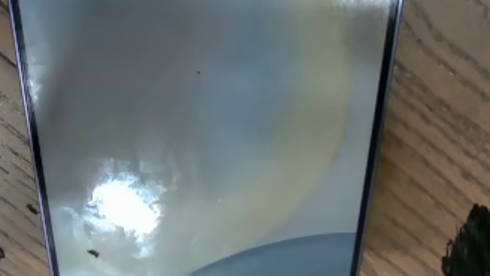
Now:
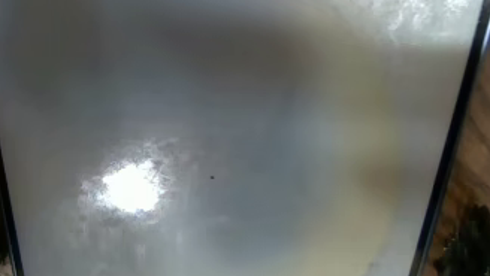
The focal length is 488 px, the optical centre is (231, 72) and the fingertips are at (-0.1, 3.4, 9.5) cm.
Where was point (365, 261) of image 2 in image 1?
[327, 152]
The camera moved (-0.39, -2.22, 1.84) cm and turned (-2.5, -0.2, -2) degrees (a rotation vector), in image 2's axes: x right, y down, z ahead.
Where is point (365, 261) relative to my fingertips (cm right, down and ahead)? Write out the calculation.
In image 1: (327, 152)
Lens distortion: small
Without the rotation = (327, 152) rotated by (2.5, 0.2, 2) degrees = (326, 134)
Shift in y = 134 - 261 = -127 px
Pixels from centre = 134 - 72 = 62 px
Depth = (focal length × move down - pixels from centre × move ahead) / shift = (488 × (-2.22) - 62 × 1.84) / (-127) = (-1083.36 - 114.08) / (-127) = -1197.44 / (-127) = 9.4 cm
Right of the camera = (x - centre x) × depth / focal length = (365 - 231) × 9.4 / 488 = 2.6 cm
Down from the camera = (y - centre y) × depth / focal length = (261 - 72) × 9.4 / 488 = 3.6 cm
From the fingertips = (right, down, depth) - fingertips = (2.6, 3.6, 9.4) - (-0.1, 3.4, 9.5) = (2.7, 0.2, -0.1) cm
Would closing now pinch that exact spot? maybe
